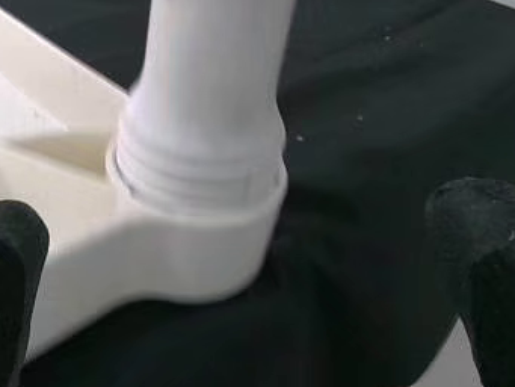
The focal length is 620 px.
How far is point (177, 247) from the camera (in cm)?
19.4
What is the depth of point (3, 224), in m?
0.088
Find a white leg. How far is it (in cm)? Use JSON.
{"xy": [201, 127], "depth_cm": 18.3}
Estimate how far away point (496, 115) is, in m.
0.386
